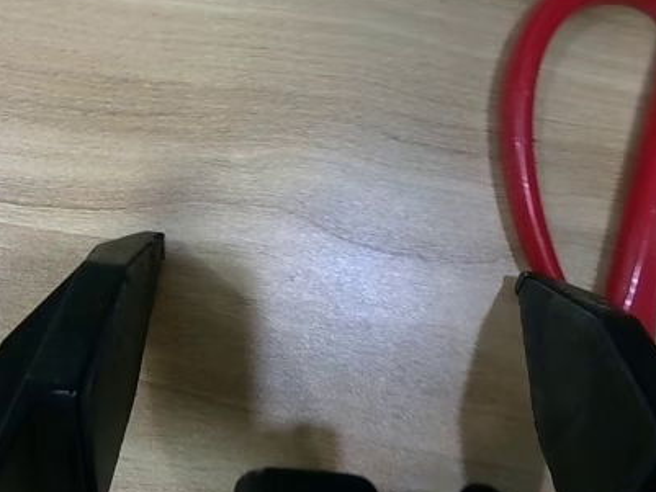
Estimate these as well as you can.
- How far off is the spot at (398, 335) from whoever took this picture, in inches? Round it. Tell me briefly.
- The distance from the camera to the spot at (398, 335) is 5 inches.
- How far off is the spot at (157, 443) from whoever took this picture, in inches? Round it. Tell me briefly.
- The distance from the camera to the spot at (157, 443) is 5 inches.
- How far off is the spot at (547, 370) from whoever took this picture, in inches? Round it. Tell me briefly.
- The distance from the camera to the spot at (547, 370) is 4 inches.
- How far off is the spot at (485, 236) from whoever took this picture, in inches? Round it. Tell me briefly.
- The distance from the camera to the spot at (485, 236) is 5 inches.
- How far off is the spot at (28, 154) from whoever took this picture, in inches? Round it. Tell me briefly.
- The distance from the camera to the spot at (28, 154) is 5 inches.
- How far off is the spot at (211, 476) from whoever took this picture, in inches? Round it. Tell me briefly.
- The distance from the camera to the spot at (211, 476) is 5 inches.
